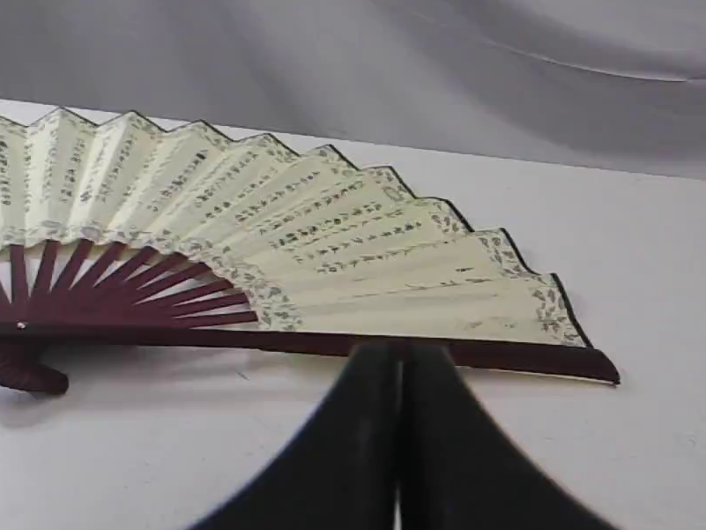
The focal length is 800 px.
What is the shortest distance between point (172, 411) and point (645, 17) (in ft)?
3.612

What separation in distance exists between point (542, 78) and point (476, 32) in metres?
0.136

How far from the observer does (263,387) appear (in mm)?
414

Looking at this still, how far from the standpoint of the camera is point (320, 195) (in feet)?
1.893

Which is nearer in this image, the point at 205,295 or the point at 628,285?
the point at 205,295

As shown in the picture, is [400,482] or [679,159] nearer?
[400,482]

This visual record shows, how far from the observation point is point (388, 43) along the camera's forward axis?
4.269ft

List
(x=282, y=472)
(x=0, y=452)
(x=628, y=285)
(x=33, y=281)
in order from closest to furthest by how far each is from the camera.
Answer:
1. (x=282, y=472)
2. (x=0, y=452)
3. (x=33, y=281)
4. (x=628, y=285)

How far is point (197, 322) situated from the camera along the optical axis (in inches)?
17.20

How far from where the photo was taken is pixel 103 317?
16.84 inches

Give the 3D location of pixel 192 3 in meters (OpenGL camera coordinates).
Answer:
(-0.259, 0.423, -1.292)

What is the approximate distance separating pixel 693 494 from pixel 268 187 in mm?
338

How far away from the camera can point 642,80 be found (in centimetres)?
128.6

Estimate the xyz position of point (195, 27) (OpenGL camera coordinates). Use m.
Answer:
(-0.258, 0.389, -1.313)

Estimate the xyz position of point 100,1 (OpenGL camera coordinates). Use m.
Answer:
(-0.407, 0.425, -1.300)

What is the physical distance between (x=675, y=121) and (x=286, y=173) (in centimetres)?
94.7

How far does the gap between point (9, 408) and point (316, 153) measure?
12.23 inches

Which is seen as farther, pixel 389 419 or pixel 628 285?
pixel 628 285

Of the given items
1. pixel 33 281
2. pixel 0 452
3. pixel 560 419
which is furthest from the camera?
pixel 33 281

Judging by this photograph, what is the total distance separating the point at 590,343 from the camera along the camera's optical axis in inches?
18.22

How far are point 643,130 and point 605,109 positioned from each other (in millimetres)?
77

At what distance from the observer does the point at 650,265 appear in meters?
0.544

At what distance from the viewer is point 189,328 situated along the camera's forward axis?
1.403 ft
